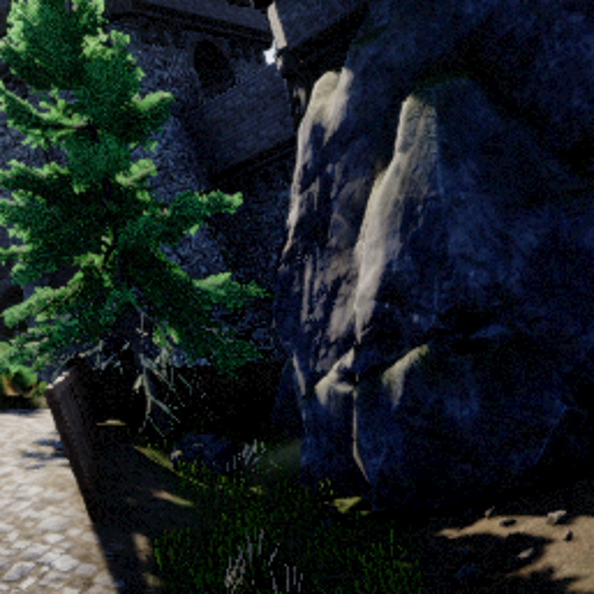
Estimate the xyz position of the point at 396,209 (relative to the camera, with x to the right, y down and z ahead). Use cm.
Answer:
(157, -123, 1191)

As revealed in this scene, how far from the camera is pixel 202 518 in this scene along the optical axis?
10957 mm

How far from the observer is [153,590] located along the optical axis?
28.1ft

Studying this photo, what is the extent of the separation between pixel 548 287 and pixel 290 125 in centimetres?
1957

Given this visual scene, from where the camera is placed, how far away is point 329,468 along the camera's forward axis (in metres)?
12.6

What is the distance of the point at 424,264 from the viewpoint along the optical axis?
11069 millimetres

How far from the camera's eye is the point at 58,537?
983cm

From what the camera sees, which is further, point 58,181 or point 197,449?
point 58,181

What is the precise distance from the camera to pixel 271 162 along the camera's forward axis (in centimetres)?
3004

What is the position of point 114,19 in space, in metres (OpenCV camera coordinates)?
(-6.69, -9.84, 30.98)

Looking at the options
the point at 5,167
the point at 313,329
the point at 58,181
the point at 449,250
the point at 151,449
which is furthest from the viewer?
the point at 5,167

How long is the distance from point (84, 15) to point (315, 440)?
30.5ft

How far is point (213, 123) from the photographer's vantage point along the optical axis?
104 feet

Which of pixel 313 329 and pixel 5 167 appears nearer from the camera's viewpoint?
pixel 313 329

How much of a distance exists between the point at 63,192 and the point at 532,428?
10.6m

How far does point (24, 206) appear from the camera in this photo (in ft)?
47.3

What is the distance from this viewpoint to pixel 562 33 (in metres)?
12.2

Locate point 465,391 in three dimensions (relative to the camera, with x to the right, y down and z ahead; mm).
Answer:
(2387, 1377, 10244)

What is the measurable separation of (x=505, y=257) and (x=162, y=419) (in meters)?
8.73

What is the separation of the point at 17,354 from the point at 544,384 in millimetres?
10616

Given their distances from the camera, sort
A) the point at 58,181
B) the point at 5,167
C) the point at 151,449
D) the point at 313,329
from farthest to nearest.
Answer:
the point at 5,167, the point at 58,181, the point at 151,449, the point at 313,329

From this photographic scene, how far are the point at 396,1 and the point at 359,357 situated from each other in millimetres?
6716
